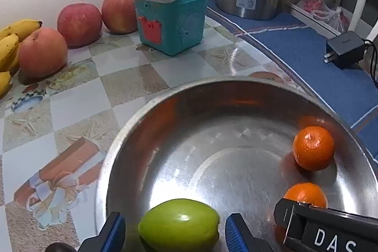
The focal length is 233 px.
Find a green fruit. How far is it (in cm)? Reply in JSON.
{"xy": [180, 233], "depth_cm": 13.2}
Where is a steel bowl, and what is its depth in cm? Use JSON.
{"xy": [207, 101], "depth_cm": 21.1}
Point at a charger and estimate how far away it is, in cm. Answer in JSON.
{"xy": [345, 50], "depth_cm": 26.3}
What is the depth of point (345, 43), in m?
0.265
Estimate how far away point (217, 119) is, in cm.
21.7
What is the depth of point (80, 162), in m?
0.197
